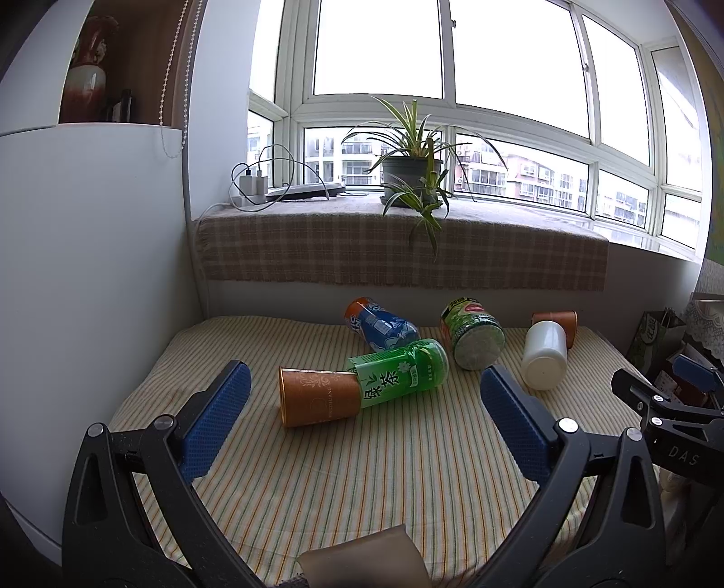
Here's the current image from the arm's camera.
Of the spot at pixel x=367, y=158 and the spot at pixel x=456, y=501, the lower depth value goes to the spot at pixel x=456, y=501.
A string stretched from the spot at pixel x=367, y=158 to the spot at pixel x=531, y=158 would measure 84.7 cm.
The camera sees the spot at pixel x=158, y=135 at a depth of 35.9 cm.
